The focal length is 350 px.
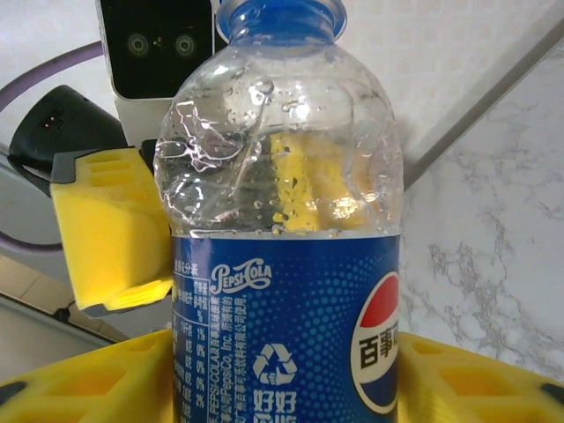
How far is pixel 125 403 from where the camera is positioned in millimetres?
61

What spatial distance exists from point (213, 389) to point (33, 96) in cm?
56.2

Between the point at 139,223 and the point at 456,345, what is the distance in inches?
18.17

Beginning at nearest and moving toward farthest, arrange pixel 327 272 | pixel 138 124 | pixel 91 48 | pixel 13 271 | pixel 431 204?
pixel 327 272, pixel 138 124, pixel 91 48, pixel 431 204, pixel 13 271

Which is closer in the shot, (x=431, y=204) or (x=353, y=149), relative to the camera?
(x=353, y=149)

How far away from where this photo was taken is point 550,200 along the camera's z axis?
0.434 meters

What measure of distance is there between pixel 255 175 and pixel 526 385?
6.3 cm

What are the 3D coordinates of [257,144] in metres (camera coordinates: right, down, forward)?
(-0.005, -0.013, 0.065)

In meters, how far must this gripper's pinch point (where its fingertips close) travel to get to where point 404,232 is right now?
0.575

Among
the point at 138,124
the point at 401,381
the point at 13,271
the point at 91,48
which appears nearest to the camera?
the point at 401,381

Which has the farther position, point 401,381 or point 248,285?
point 401,381

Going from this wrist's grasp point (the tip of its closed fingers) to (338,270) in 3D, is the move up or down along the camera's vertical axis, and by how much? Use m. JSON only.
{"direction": "up", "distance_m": 0.026}

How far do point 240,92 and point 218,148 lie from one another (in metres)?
0.012

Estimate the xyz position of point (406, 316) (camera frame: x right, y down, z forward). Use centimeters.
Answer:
(18.6, 15.3, 51.5)

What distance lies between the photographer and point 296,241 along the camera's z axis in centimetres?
5.9

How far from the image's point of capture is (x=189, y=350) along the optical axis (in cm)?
6.6

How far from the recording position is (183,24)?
0.451 feet

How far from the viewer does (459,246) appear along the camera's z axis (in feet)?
1.669

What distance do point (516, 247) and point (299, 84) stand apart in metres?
0.476

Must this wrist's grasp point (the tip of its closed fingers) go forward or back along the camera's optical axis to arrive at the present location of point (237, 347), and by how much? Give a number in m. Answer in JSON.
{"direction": "back", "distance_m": 0.034}

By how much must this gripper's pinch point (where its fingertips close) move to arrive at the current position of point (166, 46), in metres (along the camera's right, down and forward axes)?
(-0.047, -0.104, 0.045)

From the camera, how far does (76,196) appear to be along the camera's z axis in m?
0.085

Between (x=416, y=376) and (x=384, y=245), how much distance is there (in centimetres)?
3.0

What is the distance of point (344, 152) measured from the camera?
0.211ft

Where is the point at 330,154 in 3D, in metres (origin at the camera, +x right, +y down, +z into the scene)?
(0.009, -0.011, 0.064)

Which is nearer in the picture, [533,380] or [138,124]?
[533,380]

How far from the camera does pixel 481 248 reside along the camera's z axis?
0.476 m
